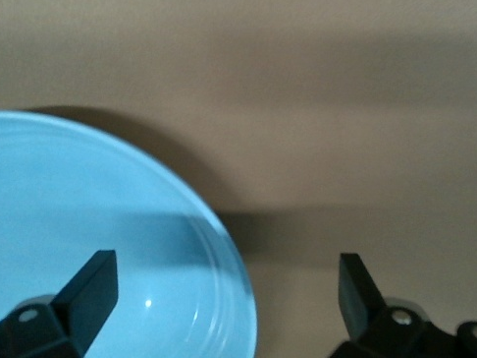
| claw alignment to the blue plate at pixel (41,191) | left: 9 centimeters / up: 3 centimeters |
